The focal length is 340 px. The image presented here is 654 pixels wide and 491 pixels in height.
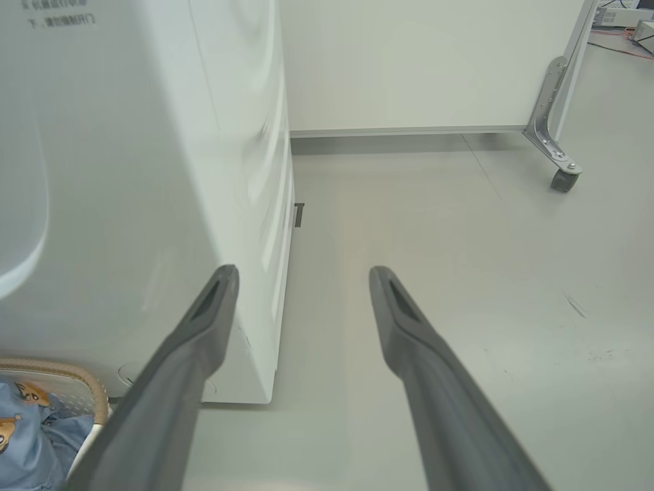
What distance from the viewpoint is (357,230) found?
63.2cm

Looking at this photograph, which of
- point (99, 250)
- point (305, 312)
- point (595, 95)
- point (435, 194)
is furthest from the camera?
point (595, 95)

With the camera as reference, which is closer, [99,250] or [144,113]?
[144,113]

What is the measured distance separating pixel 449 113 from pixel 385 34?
0.225 meters

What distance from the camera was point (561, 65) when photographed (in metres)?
0.702

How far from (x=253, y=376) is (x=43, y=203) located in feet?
0.765

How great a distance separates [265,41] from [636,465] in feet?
1.947

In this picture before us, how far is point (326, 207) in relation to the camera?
26.87 inches

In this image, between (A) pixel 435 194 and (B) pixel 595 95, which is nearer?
(A) pixel 435 194

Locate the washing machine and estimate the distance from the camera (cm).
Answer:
(142, 170), 15.8 cm

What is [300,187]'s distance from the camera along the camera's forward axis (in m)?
0.733

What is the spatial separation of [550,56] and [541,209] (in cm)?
30.6

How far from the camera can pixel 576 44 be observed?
681mm

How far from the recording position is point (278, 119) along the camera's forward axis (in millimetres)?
427

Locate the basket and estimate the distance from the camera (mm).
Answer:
[80,382], 285 mm

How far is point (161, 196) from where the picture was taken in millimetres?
170

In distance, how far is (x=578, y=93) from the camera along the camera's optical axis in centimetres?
111.5

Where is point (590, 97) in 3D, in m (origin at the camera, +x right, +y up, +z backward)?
(0.805, 0.453, -1.086)

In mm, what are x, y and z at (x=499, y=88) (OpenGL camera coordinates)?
(355, 325, -728)
